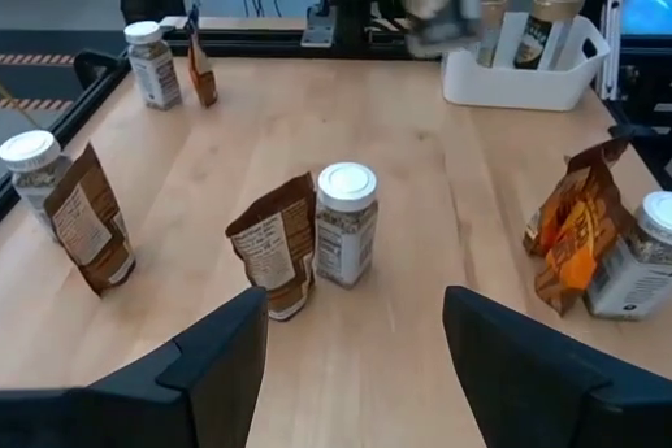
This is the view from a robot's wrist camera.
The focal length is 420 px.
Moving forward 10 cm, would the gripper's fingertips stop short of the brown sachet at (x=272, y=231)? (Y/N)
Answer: Y
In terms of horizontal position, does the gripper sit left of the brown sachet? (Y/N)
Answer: N
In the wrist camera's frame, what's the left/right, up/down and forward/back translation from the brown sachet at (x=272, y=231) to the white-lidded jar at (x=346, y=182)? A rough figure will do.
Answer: 5 cm to the right / 4 cm up / 1 cm forward
